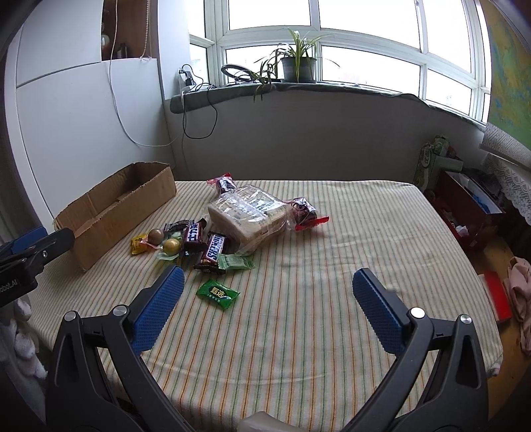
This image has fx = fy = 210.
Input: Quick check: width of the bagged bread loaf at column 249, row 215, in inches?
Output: 3.4in.
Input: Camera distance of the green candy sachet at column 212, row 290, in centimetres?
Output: 21.1cm.
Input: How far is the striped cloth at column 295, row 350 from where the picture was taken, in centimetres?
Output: 15.7cm.
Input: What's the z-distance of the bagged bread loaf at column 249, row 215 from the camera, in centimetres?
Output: 26.6cm.
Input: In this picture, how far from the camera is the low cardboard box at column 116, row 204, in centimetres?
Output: 26.3cm.
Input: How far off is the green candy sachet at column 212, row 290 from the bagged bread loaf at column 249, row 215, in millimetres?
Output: 107mm.
